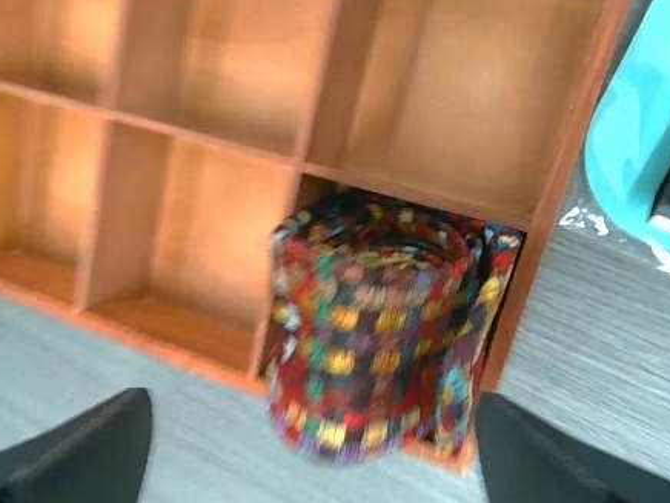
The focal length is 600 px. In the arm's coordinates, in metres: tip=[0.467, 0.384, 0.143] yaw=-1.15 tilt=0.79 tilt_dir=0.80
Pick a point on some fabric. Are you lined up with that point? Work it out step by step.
Fabric: pixel (389, 285)
Where the gripper would land, going straight down: (341, 381)
Error right in the image ≈ 0.014 m
Error up in the image ≈ 0.028 m
Image right, in the arm's axes = (cos(yaw), sin(yaw)) = (cos(-1.15), sin(-1.15)) = (0.408, -0.913)
Image up, in the arm's axes = (-sin(yaw), cos(yaw)) = (0.913, 0.408)
Move = error right × image right + error up × image up = 0.014 × (0.408, -0.913) + 0.028 × (0.913, 0.408) = (0.031, -0.001) m
New position = tip + move = (0.467, 0.384) + (0.031, -0.001) = (0.498, 0.383) m
Length of the move = √(0.031² + (-0.001)²) = 0.031 m
Lined up (within 0.02 m)? 0.031 ≥ 0.02, so no
